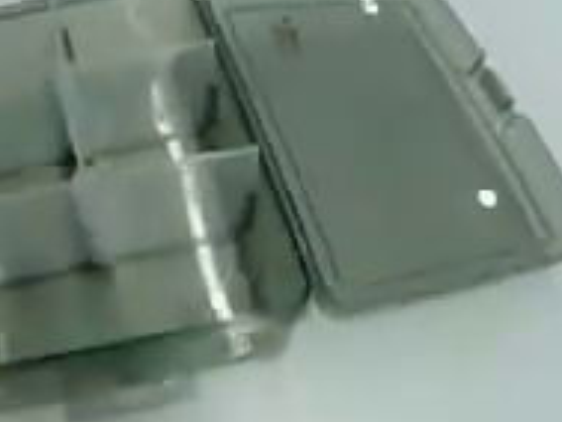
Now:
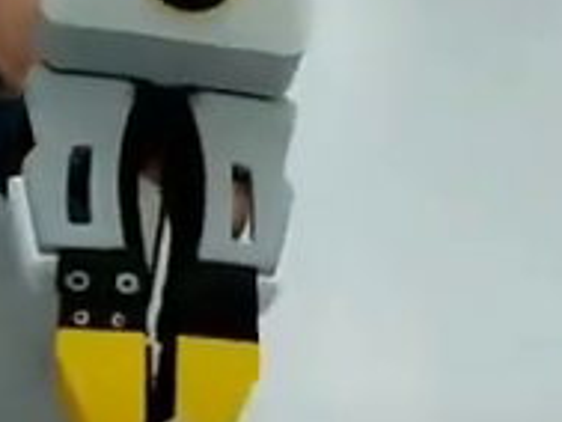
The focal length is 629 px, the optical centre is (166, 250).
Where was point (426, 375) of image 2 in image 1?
out of view
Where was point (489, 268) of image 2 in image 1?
out of view
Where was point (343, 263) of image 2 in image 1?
out of view
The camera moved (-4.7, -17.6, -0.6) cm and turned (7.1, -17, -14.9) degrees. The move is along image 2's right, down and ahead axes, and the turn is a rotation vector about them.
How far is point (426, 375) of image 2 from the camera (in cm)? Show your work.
Match in image 1: out of view, so can't triangulate
Estimated depth ≈ 33.5 cm
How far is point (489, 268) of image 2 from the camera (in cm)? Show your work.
Match in image 1: out of view, so can't triangulate
Estimated depth ≈ 37.2 cm
